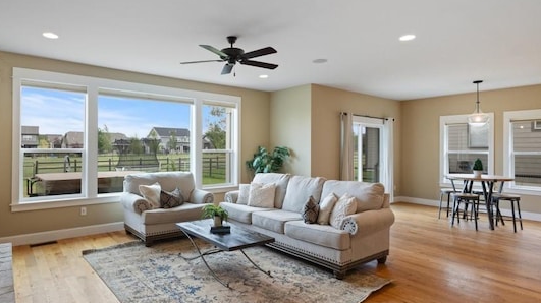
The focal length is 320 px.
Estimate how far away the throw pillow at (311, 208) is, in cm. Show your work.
Opposite edges: (312, 196), (307, 223)
Real span ≈ 32.3 cm
Span in the image = sqrt((312 - 307)^2 + (223 - 196)^2) = 27 px
Depth = focal length * real span / span in the image = 320 * 32.3 / 27 = 382.8 cm
